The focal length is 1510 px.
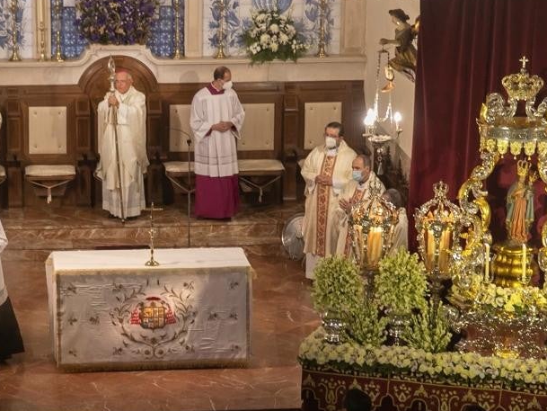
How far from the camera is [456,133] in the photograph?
11.5 m

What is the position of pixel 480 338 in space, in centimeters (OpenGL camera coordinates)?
(149, -96, -1098)

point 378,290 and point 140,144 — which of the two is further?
point 140,144

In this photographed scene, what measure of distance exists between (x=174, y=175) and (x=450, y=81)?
716 centimetres

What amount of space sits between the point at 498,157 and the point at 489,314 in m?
1.16

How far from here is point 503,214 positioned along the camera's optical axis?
11.6m

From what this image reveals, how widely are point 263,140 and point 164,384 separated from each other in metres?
6.67

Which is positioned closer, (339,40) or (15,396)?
(15,396)

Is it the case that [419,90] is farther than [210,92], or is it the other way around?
[210,92]

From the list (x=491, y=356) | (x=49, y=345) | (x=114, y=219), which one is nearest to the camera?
(x=491, y=356)

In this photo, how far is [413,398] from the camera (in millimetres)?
10513

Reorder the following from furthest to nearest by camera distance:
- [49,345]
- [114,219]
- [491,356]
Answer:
[114,219]
[49,345]
[491,356]

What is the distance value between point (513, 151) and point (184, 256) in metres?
3.28

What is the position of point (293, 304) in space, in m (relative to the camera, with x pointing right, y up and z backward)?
(0.20, -0.98, -15.01)

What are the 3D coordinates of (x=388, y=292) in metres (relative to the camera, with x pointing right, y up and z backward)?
(0.81, -0.61, -10.68)

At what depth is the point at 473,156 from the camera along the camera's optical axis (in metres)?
11.6

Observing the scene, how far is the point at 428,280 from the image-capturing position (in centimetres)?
1124

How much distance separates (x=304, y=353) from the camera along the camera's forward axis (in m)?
10.6

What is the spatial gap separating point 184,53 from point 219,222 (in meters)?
2.61

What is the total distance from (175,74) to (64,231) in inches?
109

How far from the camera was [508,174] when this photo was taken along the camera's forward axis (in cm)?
1160

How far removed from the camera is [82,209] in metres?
18.1

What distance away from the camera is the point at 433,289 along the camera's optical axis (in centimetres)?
1115
